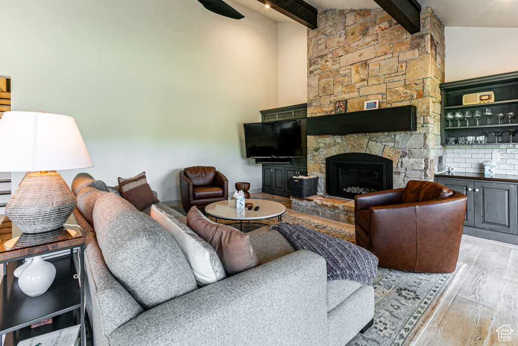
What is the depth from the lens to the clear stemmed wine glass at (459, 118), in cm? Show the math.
Opposite edges: (458, 111), (458, 126)
Physical size parallel to the image plane ≈ 22.0 cm
Apparent size = 126 - 111 = 15 px
Focal length ≈ 260 px
Depth = focal length * physical size / apparent size = 260 * 22.0 / 15 = 381.3 cm
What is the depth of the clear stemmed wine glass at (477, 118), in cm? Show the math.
Opposite edges: (480, 111), (476, 125)
Physical size parallel to the image plane ≈ 20.1 cm
Apparent size = sqrt((480 - 476)^2 + (125 - 111)^2) = 15 px
Depth = focal length * physical size / apparent size = 260 * 20.1 / 15 = 348.4 cm
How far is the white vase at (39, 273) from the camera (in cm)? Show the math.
Opposite edges: (50, 262), (24, 293)
Physical size parallel to the image plane ≈ 19.8 cm
Apparent size = sqrt((50 - 24)^2 + (293 - 262)^2) = 40 px
Depth = focal length * physical size / apparent size = 260 * 19.8 / 40 = 128.7 cm
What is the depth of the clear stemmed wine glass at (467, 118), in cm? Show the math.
Opposite edges: (467, 110), (467, 126)
Physical size parallel to the image plane ≈ 21.9 cm
Apparent size = 126 - 110 = 16 px
Depth = focal length * physical size / apparent size = 260 * 21.9 / 16 = 355.9 cm
